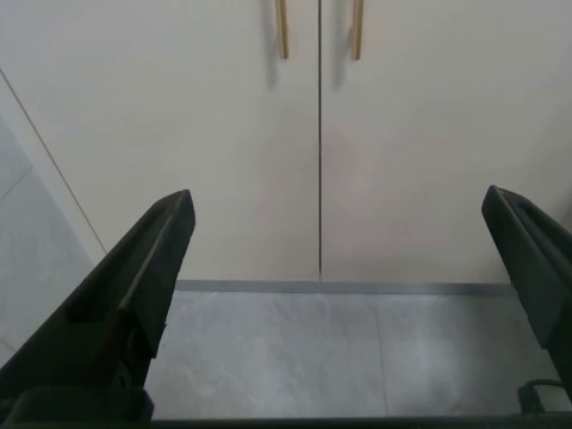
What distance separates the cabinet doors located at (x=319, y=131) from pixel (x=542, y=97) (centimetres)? 29.6
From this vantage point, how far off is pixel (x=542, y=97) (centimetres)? 48.2
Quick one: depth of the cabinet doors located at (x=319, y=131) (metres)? 0.544
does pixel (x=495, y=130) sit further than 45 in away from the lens No
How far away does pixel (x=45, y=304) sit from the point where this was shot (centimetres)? 64.8
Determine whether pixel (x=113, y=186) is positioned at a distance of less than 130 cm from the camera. Yes
